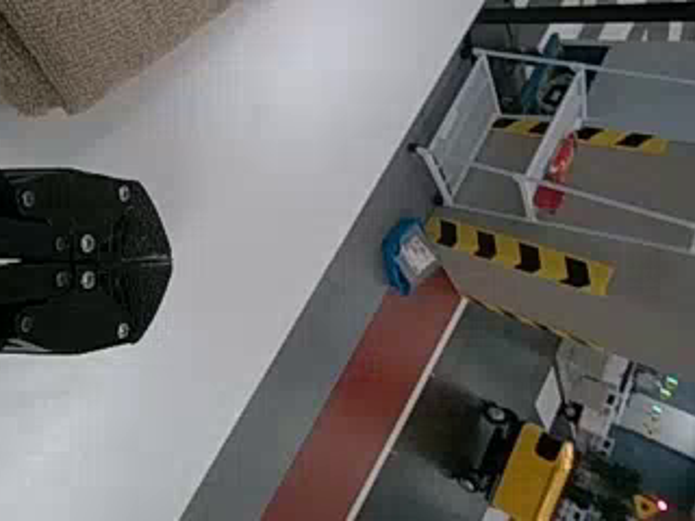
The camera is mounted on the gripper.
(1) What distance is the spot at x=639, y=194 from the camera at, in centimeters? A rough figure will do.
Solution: 190 centimeters
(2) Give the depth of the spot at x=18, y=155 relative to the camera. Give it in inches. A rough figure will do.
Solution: 8 inches
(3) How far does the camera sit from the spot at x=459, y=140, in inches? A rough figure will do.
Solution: 82 inches
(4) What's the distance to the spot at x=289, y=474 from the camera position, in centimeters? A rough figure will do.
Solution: 199 centimeters
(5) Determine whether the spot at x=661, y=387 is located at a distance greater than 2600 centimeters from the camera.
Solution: no
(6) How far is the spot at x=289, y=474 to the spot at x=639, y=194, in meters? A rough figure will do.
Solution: 1.83 meters
